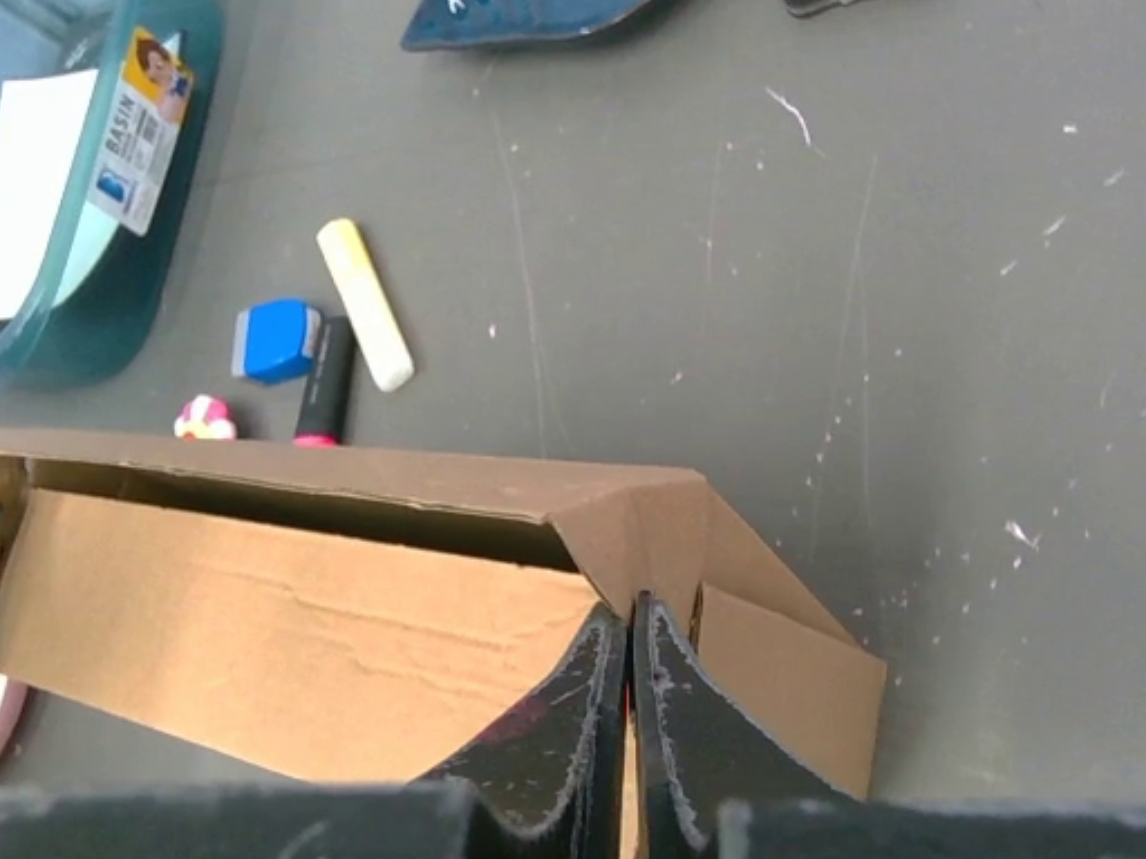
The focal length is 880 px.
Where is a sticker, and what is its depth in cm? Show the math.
Location: (155, 83)
Edges: (108, 122), (174, 142)
Apparent span = sqrt((174 - 108)**2 + (142 - 122)**2) = 69 px
Real span ~ 4.5 cm
Distance from the camera = focal length * real span / apparent span = 880 * 4.5 / 69 = 57.4 cm
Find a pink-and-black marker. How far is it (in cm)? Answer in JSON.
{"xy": [330, 379], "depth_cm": 48.1}
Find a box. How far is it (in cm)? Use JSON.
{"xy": [325, 616], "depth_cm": 21.6}
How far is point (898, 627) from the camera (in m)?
0.331
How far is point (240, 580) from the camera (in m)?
0.234
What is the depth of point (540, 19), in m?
0.474
